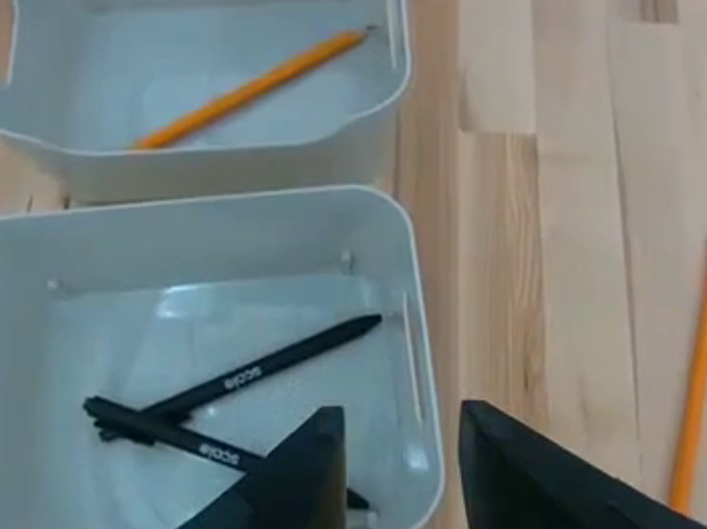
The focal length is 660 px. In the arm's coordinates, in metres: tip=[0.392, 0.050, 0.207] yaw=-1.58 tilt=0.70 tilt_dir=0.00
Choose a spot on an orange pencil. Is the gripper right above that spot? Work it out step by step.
Orange pencil: at (343, 41)
Going straight down, the gripper lands at: (368, 510)
Offset right in the image ≈ -0.009 m
Offset up in the image ≈ 0.258 m
Image right, in the arm's axes = (cos(yaw), sin(yaw)) = (cos(-1.58), sin(-1.58)) = (-0.009, -1.000)
Image up, in the arm's axes = (-sin(yaw), cos(yaw)) = (1.000, -0.009)
Move = offset right × image right + offset up × image up = -0.009 × (-0.009, -1.000) + 0.258 × (1.000, -0.009) = (0.258, 0.007) m
Target = tip + move = (0.392, 0.050) + (0.258, 0.007) = (0.650, 0.057) m
Distance to move = √(0.258² + 0.007²) = 0.258 m
Lined up (within 0.02 m)? 0.258 ≥ 0.02, so no
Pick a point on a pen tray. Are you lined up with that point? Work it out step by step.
Pen tray: at (115, 302)
Going straight down, the gripper lands at: (368, 510)
Offset right in the image ≈ -0.127 m
Offset up in the image ≈ 0.103 m
Image right, in the arm's axes = (cos(yaw), sin(yaw)) = (cos(-1.58), sin(-1.58)) = (-0.009, -1.000)
Image up, in the arm's axes = (-sin(yaw), cos(yaw)) = (1.000, -0.009)
Move = offset right × image right + offset up × image up = -0.127 × (-0.009, -1.000) + 0.103 × (1.000, -0.009) = (0.104, 0.126) m
Target = tip + move = (0.392, 0.050) + (0.104, 0.126) = (0.496, 0.176) m
Distance to move = √(0.104² + 0.126²) = 0.163 m
Lined up (within 0.02 m)? 0.163 ≥ 0.02, so no
